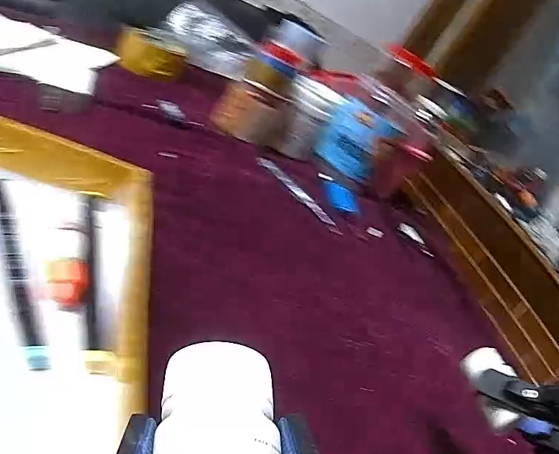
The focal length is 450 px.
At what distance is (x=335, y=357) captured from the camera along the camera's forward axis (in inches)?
13.11

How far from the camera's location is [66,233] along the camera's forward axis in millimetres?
249

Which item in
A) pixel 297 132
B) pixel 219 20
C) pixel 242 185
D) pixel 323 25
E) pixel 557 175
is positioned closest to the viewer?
pixel 242 185

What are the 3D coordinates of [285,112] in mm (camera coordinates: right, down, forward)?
(10, -152, 589)

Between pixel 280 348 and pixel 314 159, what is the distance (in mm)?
421

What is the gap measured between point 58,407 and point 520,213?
50.38 inches

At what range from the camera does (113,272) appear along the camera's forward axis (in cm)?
24.9

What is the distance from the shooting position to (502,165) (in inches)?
56.72

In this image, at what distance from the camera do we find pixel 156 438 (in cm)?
9.9

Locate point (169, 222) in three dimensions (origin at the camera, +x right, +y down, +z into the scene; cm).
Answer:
(-8.6, -0.5, 35.1)

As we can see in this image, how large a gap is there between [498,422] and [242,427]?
246 millimetres

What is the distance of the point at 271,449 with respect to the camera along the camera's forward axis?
0.10 m

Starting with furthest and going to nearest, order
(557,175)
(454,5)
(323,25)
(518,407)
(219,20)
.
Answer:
1. (323,25)
2. (454,5)
3. (219,20)
4. (557,175)
5. (518,407)

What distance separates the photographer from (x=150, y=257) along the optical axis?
30.2cm

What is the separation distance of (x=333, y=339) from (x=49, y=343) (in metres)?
0.22

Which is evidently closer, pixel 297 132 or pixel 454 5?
pixel 297 132

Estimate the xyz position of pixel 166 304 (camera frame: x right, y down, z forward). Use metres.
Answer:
(-0.071, 0.048, 0.274)

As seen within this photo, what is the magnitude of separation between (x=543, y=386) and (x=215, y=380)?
0.24m

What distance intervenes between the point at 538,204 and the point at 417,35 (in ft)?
3.02

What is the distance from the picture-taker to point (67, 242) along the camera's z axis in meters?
0.24

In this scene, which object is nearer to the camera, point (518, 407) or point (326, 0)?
point (518, 407)

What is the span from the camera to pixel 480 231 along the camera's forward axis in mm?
1237

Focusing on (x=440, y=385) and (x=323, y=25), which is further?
(x=323, y=25)
